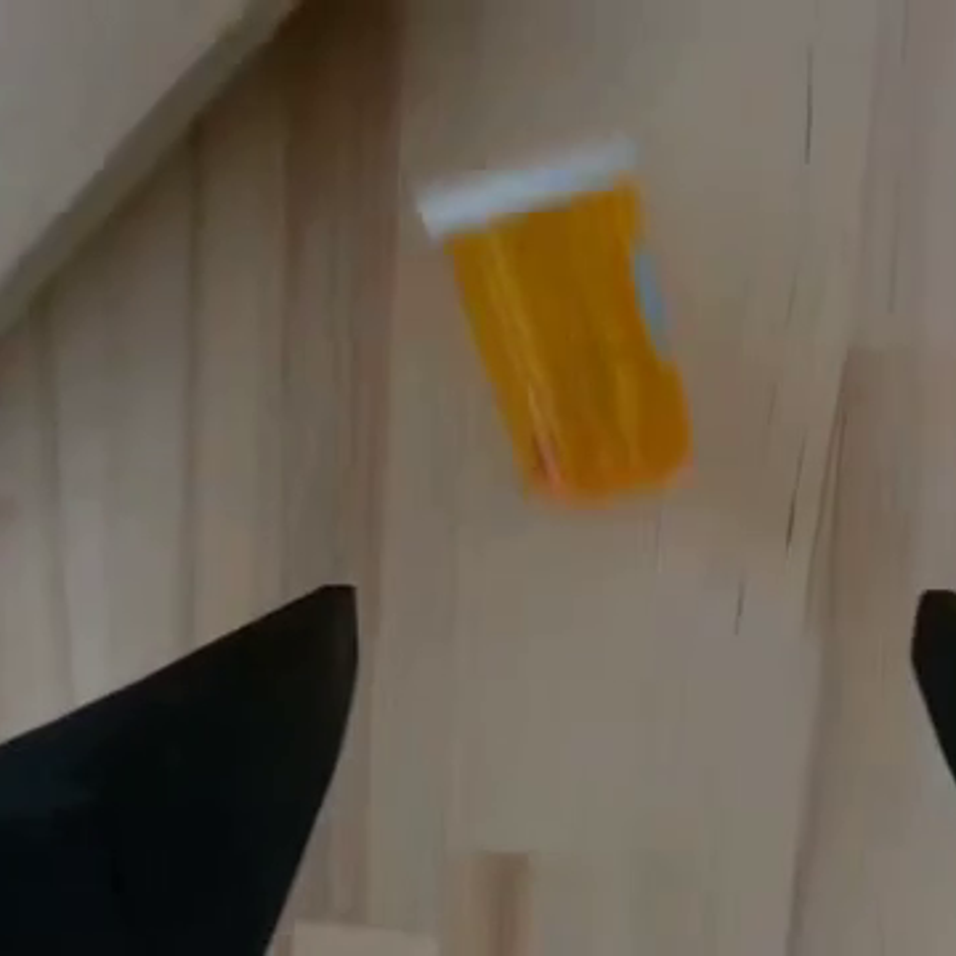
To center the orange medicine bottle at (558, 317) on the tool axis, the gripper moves 1.4 centimeters left and 2.5 centimeters up.
